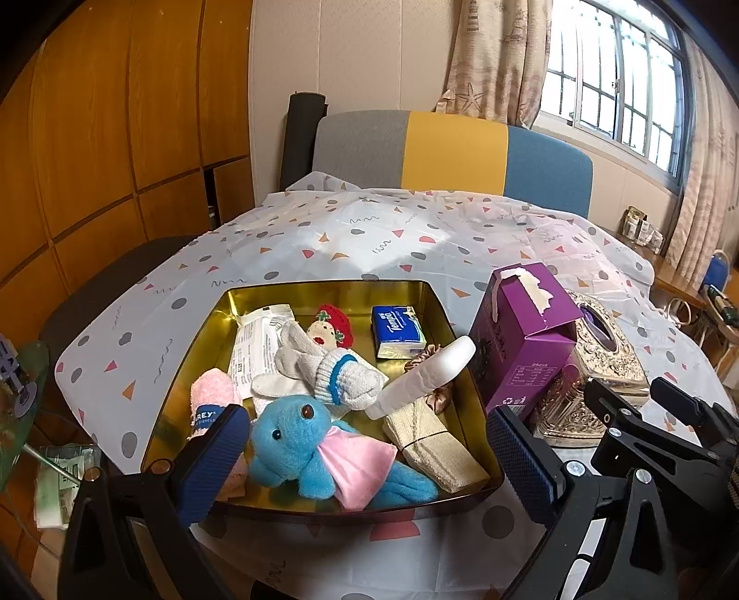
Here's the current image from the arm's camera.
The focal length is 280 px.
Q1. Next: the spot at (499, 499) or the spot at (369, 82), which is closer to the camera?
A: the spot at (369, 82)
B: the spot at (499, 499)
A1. B: the spot at (499, 499)

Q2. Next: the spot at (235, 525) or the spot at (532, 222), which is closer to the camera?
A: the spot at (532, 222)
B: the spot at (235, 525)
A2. B: the spot at (235, 525)

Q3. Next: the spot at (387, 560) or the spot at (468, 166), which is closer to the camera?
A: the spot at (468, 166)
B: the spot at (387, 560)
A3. B: the spot at (387, 560)

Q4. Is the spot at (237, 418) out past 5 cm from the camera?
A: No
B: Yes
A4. B: Yes

